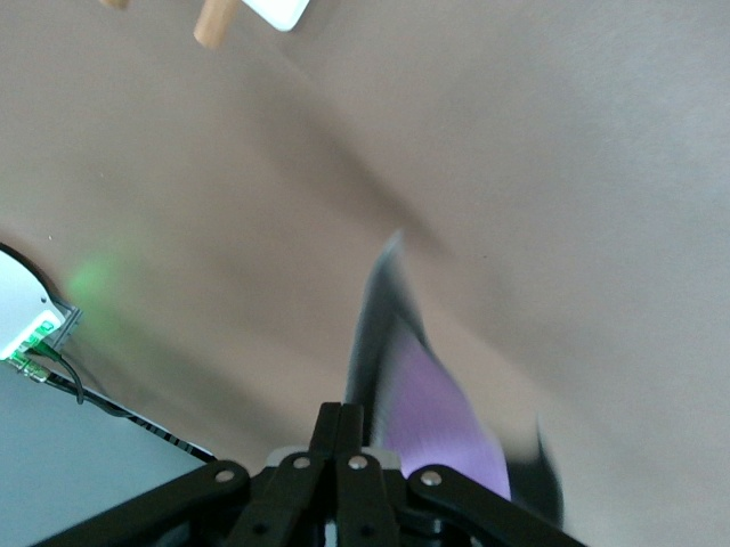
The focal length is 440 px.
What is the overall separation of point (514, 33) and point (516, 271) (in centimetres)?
21.8

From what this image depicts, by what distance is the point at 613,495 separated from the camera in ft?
2.284

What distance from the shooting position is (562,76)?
32.1 cm

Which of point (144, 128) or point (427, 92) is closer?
point (427, 92)

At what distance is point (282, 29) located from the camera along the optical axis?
1.049ft

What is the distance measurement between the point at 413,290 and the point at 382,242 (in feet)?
0.227

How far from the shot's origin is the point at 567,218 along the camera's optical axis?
39.5 centimetres

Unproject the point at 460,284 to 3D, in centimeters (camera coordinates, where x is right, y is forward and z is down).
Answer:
(9.6, 46.3, 0.6)

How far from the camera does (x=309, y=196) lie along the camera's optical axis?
421 millimetres

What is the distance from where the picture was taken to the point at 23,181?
1.514 feet

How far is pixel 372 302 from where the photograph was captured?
21.0cm

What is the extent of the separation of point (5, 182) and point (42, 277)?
0.463 ft

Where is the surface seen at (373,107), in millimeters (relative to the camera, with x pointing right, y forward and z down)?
(4, 356, -138)

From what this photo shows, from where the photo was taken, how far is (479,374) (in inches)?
21.74

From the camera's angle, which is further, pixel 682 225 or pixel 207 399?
pixel 207 399

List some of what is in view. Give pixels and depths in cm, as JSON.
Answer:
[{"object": "towel", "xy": [439, 416], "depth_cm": 17.7}]

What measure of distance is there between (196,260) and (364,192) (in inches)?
8.58

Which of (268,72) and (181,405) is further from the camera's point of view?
(181,405)
